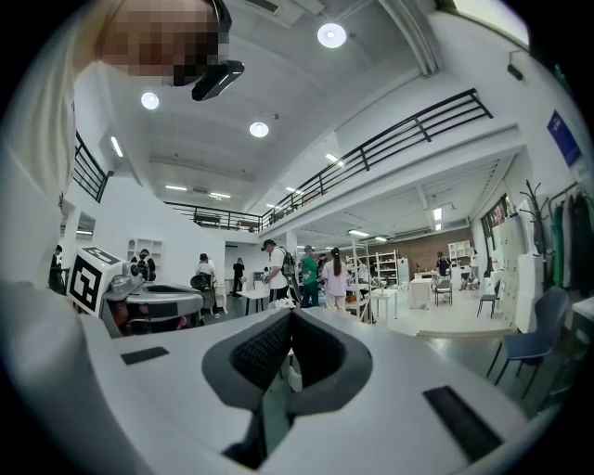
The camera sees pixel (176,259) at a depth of 9.8 feet.
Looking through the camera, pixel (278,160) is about 16.6 feet away.
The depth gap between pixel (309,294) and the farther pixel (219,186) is 12.3 feet.
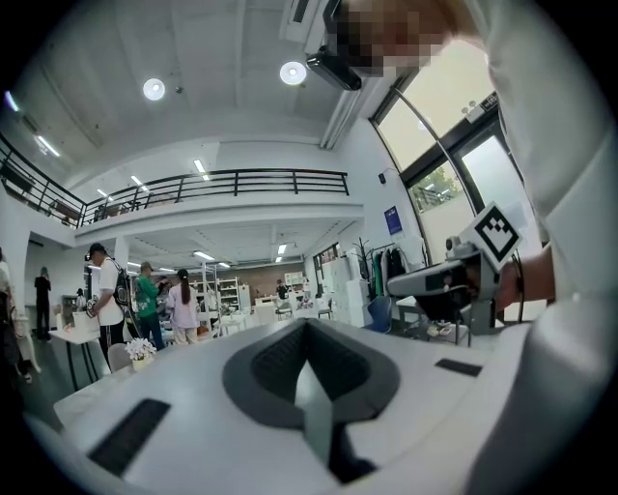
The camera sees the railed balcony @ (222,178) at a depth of 8.8 feet.
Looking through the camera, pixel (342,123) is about 9.7 feet away.
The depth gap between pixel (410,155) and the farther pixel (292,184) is 3.2 feet.
